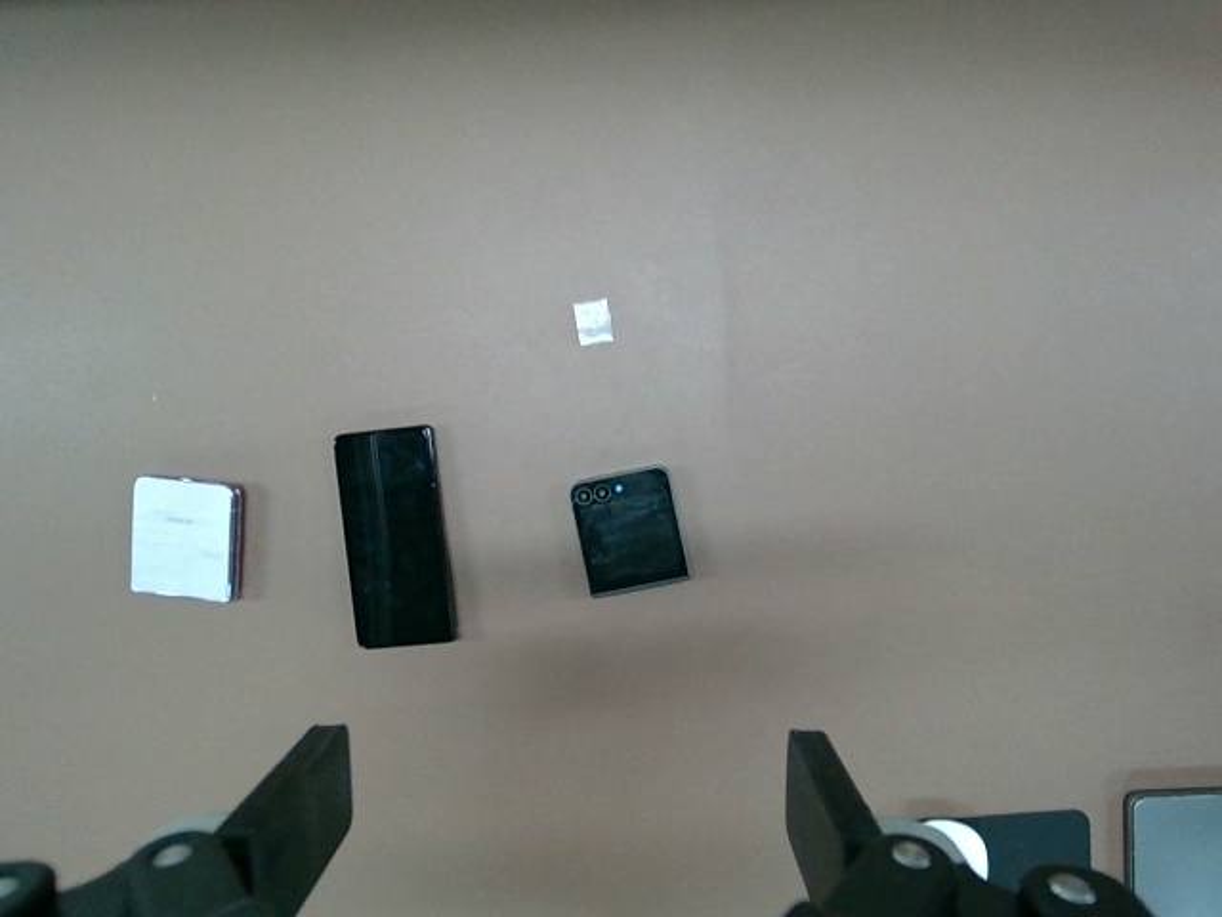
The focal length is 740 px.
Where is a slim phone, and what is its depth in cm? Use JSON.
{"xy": [401, 581], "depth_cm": 52.5}
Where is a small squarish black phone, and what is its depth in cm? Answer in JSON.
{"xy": [625, 516], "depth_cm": 51.7}
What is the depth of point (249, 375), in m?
0.527
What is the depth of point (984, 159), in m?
0.500
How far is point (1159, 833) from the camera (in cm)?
52.7
